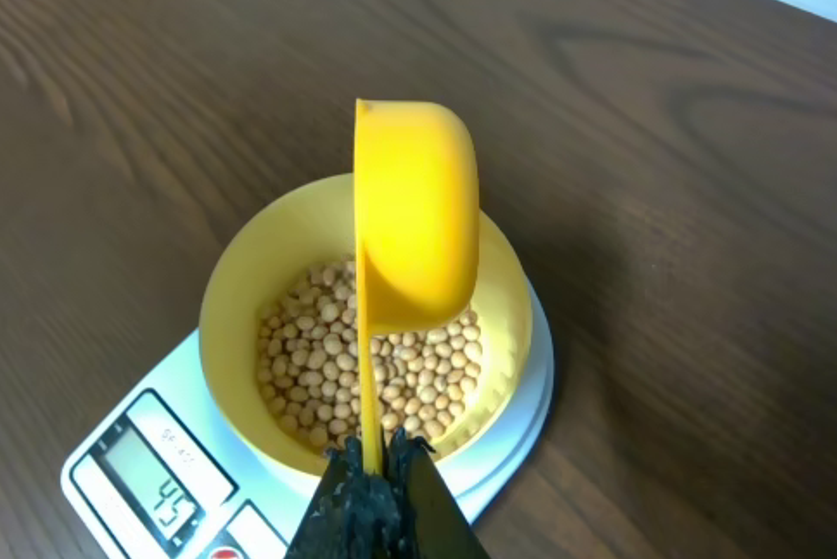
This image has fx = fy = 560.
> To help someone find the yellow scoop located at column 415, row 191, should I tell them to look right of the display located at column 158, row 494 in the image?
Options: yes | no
yes
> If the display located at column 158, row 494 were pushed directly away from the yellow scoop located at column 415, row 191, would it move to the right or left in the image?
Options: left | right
left
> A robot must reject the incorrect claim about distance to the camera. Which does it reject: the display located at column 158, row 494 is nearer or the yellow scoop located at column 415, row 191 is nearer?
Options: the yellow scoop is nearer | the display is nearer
the display is nearer
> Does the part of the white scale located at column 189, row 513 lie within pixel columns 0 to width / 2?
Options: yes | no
yes
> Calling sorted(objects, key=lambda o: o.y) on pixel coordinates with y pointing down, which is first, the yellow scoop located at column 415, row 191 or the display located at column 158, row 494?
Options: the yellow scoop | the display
the yellow scoop
